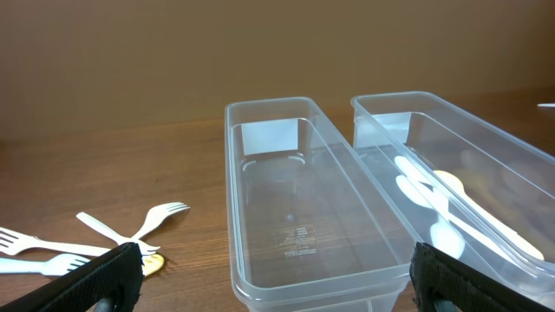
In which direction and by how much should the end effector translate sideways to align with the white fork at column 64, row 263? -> Left: 22.1 centimeters
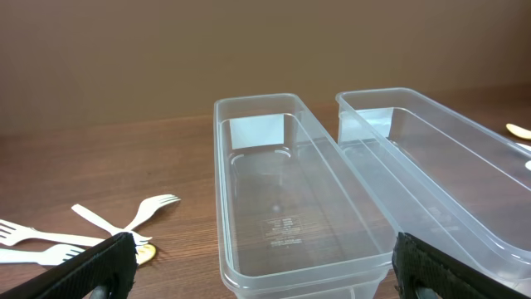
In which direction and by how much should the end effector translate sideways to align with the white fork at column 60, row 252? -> Left: 22.3 centimeters
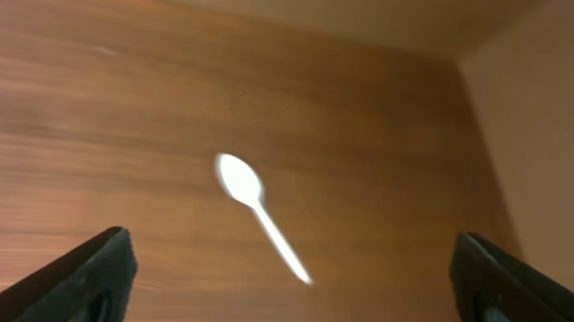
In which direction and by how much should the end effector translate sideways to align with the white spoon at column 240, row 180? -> Left: 6.4 centimeters
